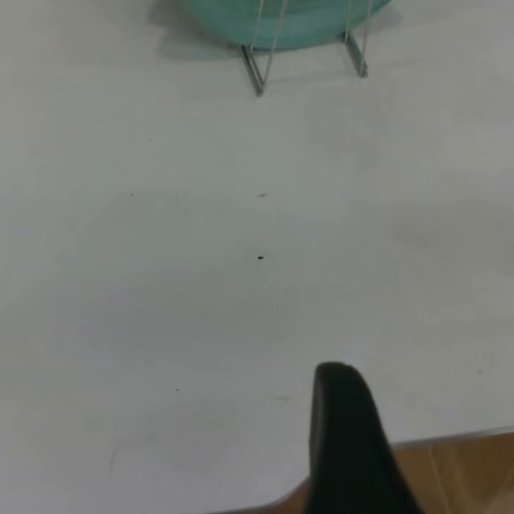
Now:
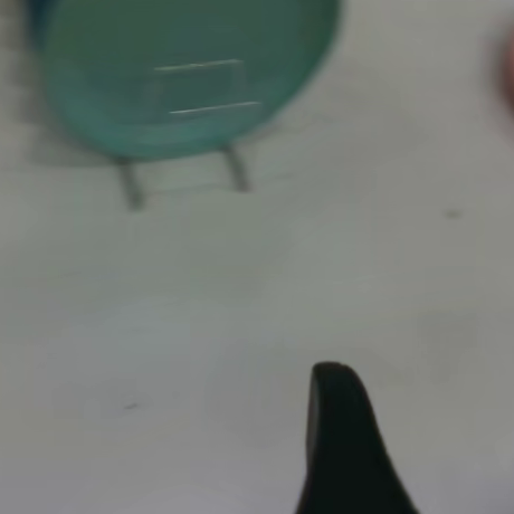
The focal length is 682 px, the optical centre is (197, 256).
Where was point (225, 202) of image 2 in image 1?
[342, 88]
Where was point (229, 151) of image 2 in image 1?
[346, 41]
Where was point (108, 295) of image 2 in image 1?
[233, 168]
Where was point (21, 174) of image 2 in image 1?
[155, 68]
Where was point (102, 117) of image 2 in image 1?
[227, 5]
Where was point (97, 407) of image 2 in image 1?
[223, 259]
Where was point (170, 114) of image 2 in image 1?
[290, 4]
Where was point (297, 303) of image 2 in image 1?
[413, 175]
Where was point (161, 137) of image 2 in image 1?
[281, 28]
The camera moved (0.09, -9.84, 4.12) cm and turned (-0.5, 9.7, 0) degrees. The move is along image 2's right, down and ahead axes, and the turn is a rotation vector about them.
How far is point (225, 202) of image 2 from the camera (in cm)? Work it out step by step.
Match in image 1: (342, 88)
Lens distortion: small
Corrected for the turn = (342, 88) rotated by (0.5, -9.7, 0) degrees = (225, 85)
Disparity in y = 85 - 202 = -117 px
Pixels from centre = 85 - 256 = -171 px
Depth = (focal length * move down - pixels from centre * move ahead) / disparity = (682 * (-9.84) - (-171) * 4.12) / (-117) = (-6710.88 - (-704.52)) / (-117) = -6006.36 / (-117) = 51.3 cm
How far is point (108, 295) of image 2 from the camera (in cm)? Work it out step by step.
Match in image 1: (233, 168)
Lens distortion: small
Corrected for the turn = (233, 168) rotated by (0.5, -9.7, 0) degrees = (117, 161)
Disparity in y = 161 - 295 = -134 px
Pixels from centre = 161 - 256 = -95 px
Depth = (focal length * move down - pixels from centre * move ahead) / disparity = (682 * (-9.84) - (-95) * 4.12) / (-134) = (-6710.88 - (-391.4)) / (-134) = -6319.48 / (-134) = 47.2 cm
